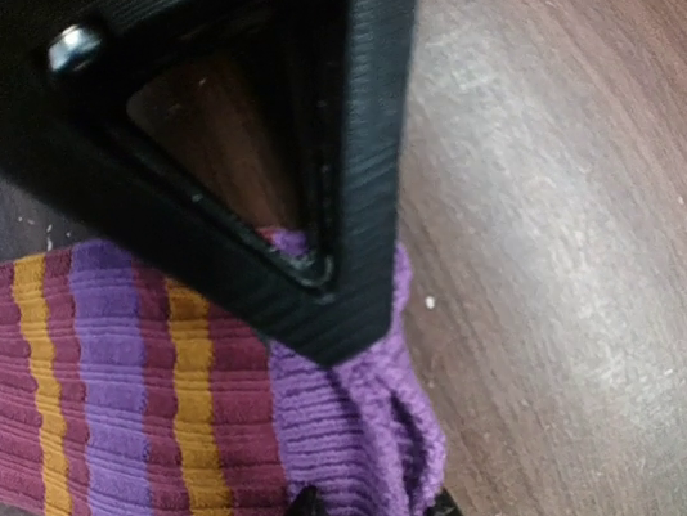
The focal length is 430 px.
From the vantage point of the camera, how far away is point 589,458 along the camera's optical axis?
0.279ft

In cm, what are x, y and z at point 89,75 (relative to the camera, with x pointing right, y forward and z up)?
(-2.8, 3.9, 2.0)

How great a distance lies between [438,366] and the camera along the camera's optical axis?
91mm

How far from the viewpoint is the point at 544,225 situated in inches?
3.48

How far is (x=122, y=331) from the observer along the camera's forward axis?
3.76 inches

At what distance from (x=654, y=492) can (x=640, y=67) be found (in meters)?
0.111

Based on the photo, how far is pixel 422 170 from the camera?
9.2 centimetres

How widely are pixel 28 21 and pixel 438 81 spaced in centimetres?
8.2

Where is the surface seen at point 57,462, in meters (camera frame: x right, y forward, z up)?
(-0.084, 0.097, -0.057)

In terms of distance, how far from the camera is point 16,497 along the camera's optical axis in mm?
99

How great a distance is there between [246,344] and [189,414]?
23 millimetres

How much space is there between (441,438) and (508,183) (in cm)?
5.6

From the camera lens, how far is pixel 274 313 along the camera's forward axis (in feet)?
0.218

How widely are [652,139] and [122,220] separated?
111 millimetres

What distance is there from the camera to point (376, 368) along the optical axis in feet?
0.275

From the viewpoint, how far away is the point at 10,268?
10.0 centimetres

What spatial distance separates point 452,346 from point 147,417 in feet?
0.244

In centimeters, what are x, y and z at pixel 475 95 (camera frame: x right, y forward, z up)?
(2.9, 9.1, 3.7)
